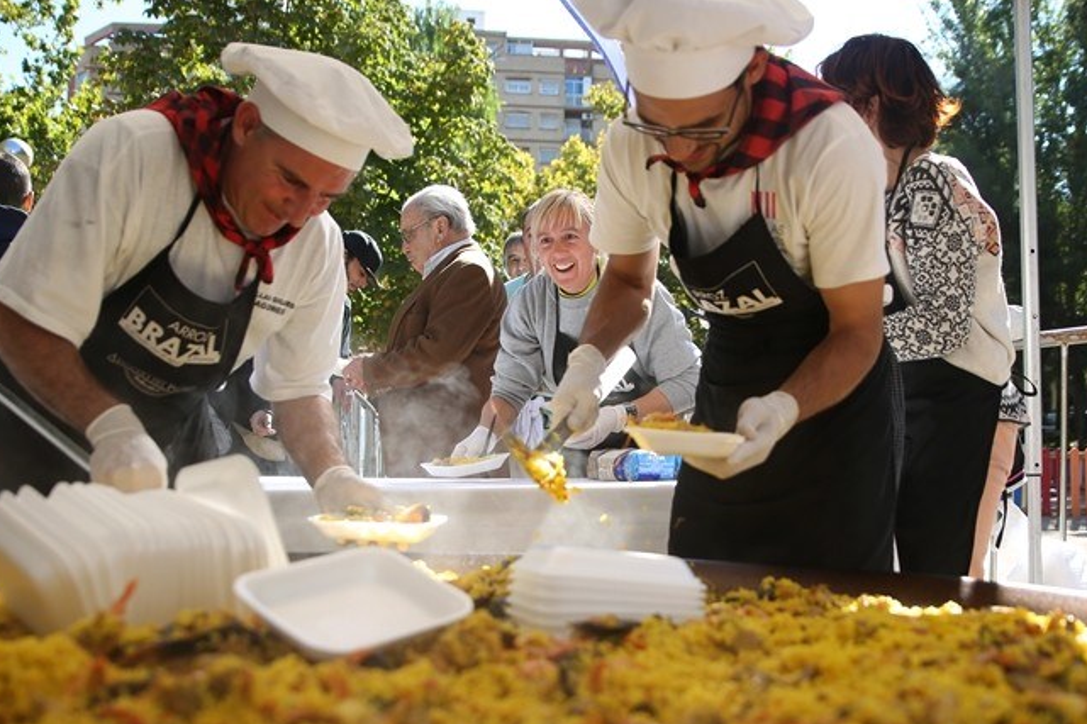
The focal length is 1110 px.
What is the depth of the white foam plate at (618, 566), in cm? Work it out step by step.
Edges: (514, 565), (698, 579)
True size ~ 33.8 cm
Apparent size = sqrt((698 - 514)**2 + (579 - 565)**2) = 185 px
Distance from the camera = focal length * true size / apparent size = 1110 * 33.8 / 185 = 202.8 cm
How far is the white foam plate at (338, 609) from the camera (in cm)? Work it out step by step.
Edges: (234, 585), (473, 607)
True size ~ 40.0 cm
Apparent size = sqrt((473 - 234)**2 + (607 - 585)**2) = 240 px
Distance from the camera = focal length * true size / apparent size = 1110 * 40.0 / 240 = 185.0 cm
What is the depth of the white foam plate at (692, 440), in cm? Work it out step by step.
Edges: (630, 437), (743, 441)
True size ~ 24.5 cm
Apparent size = sqrt((743 - 630)**2 + (441 - 437)**2) = 113 px
Distance from the camera = focal length * true size / apparent size = 1110 * 24.5 / 113 = 240.7 cm
